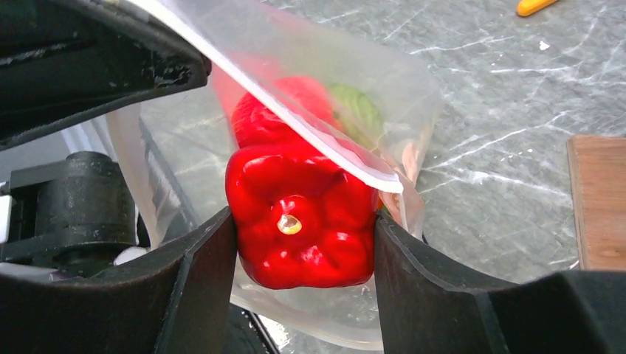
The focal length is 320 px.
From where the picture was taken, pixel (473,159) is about 33 cm away.
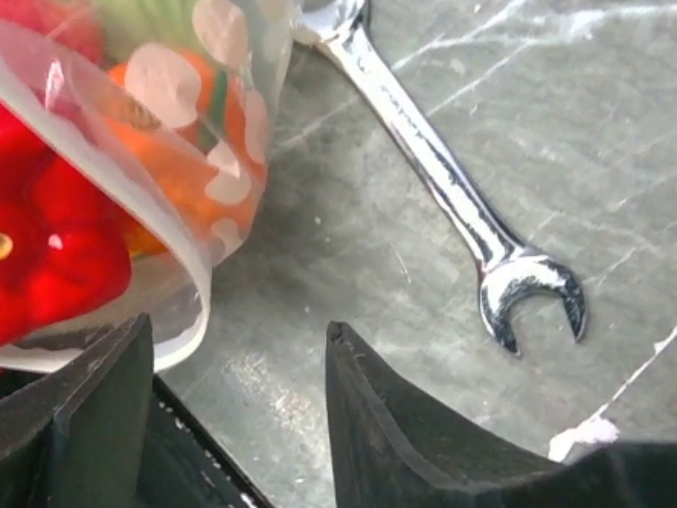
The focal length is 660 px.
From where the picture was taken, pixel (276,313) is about 33 cm away.
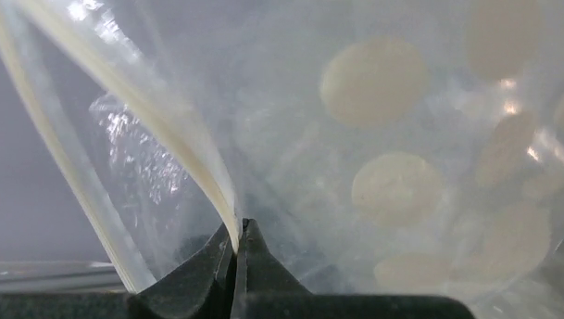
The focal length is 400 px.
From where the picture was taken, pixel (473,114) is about 24 cm away.
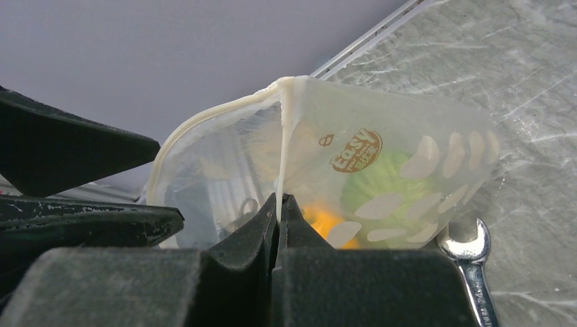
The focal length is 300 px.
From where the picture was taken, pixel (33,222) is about 10 cm away.
